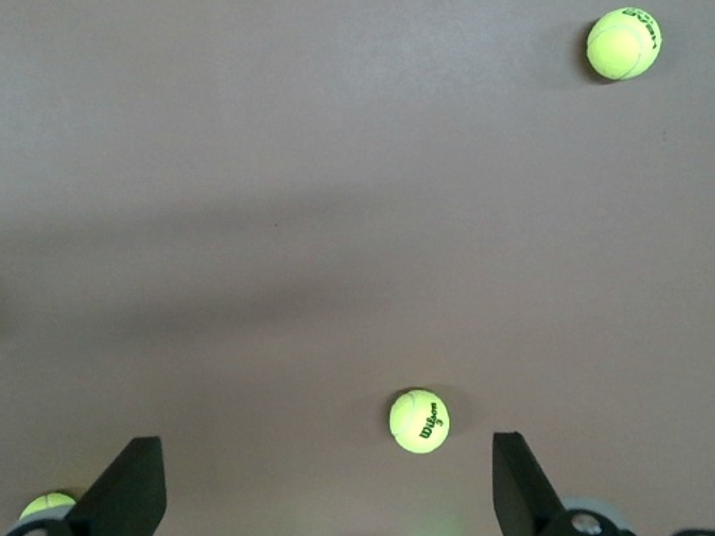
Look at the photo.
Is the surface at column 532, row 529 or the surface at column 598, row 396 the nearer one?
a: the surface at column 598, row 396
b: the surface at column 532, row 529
b
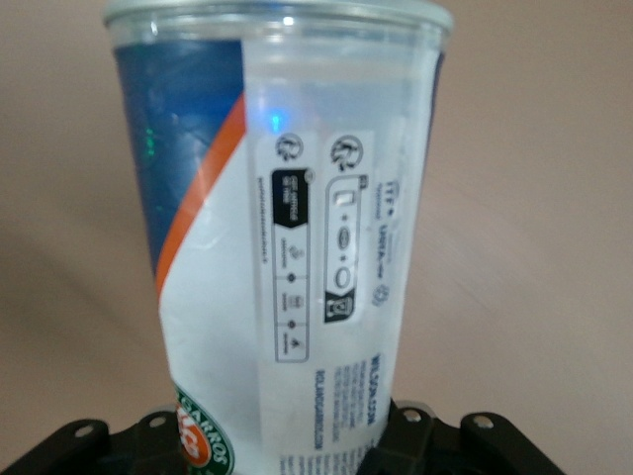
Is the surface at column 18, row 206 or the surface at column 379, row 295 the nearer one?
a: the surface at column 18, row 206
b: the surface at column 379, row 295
b
